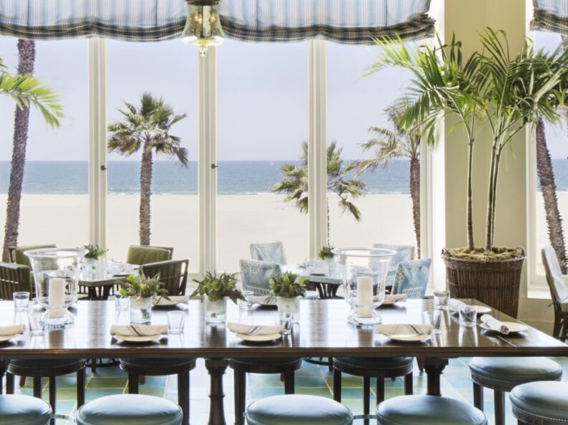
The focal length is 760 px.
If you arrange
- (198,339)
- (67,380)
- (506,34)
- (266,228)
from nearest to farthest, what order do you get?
1. (198,339)
2. (67,380)
3. (506,34)
4. (266,228)

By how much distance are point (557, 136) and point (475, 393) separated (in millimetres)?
4045

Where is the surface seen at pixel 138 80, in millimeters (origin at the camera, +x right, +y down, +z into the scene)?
(-1351, -1229, 6984)

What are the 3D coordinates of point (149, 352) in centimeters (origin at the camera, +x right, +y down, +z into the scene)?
(-49, 51, 273)

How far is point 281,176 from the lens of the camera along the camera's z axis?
713 centimetres

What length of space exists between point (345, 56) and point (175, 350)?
4.88m

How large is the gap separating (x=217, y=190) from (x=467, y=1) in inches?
107

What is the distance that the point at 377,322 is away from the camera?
3200 mm

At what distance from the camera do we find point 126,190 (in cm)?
687

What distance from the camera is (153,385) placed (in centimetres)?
502

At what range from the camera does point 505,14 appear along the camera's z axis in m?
6.68

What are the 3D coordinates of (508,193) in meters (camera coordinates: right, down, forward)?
(1.89, -0.16, 6.72)

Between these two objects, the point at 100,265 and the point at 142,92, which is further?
the point at 142,92

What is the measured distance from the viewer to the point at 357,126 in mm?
7148

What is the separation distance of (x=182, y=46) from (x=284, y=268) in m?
2.58

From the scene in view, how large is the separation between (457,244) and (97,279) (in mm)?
3152

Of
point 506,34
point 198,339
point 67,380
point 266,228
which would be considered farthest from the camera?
point 266,228

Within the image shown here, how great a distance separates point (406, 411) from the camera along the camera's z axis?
278 cm

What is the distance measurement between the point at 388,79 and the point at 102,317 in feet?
15.2

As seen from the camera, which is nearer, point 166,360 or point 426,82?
point 166,360

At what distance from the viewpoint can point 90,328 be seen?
122 inches

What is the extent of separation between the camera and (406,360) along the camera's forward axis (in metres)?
3.54
